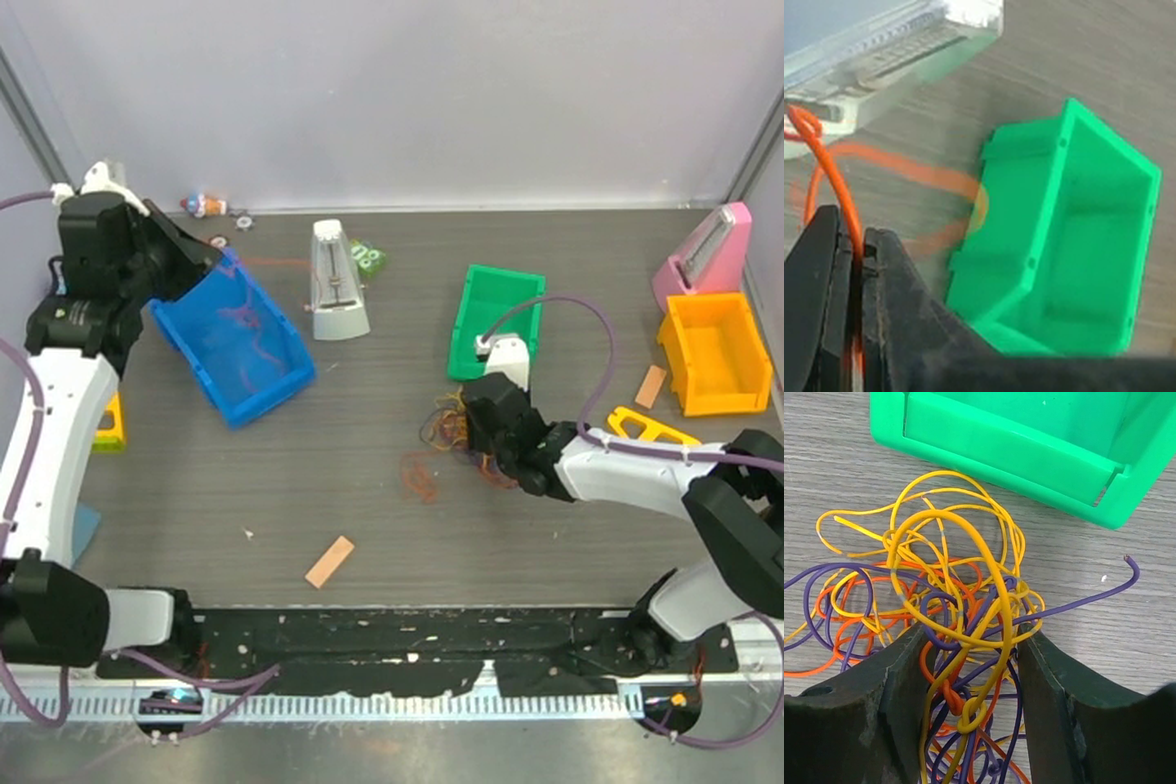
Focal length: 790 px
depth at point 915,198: 556 mm
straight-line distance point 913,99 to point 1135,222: 196 mm
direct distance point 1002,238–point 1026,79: 162 mm
